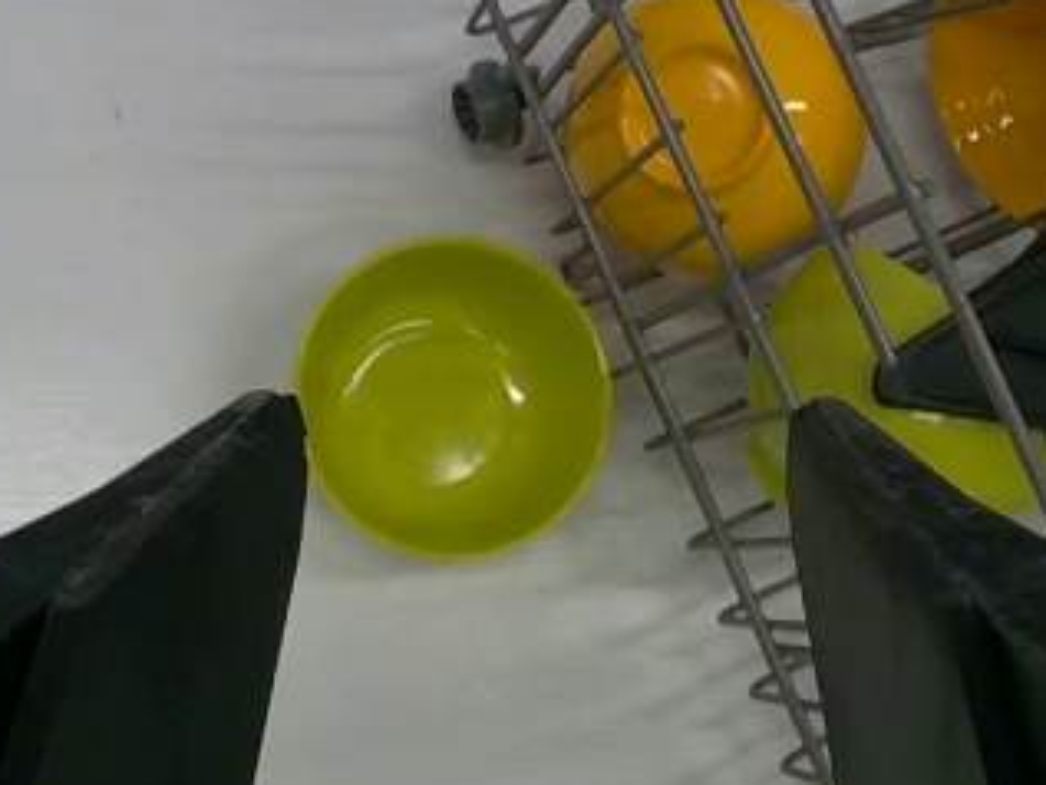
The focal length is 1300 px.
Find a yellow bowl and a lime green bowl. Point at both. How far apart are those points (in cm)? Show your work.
Yellow bowl: at (691, 51), depth: about 43.7 cm
Lime green bowl: at (453, 390), depth: about 48.6 cm
Offset across the image: about 14.7 cm
Depth offset = 48.6 - 43.7 = 4.9 cm
Straight-line distance = sqrt(offset across the image^2 + depth offset^2) = sqrt(14.7^2 + 4.9^2) = 15.5 cm
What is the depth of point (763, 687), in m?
0.51
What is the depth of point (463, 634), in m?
0.47
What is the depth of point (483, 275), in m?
0.47
